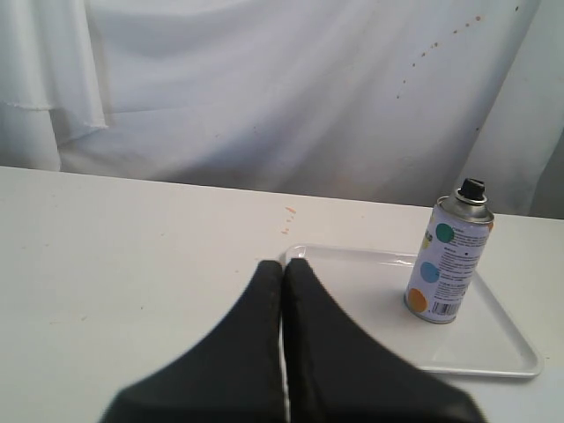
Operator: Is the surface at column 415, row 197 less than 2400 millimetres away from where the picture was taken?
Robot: yes
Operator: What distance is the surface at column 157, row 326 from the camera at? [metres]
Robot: Its depth is about 0.448 metres.
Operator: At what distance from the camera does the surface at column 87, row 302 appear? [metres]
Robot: 0.466 metres from the camera.
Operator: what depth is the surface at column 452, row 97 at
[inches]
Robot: The surface at column 452, row 97 sits about 35.5 inches away.
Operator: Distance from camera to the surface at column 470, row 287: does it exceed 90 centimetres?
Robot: no
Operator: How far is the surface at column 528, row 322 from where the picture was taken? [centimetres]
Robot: Estimated at 53.1 centimetres.
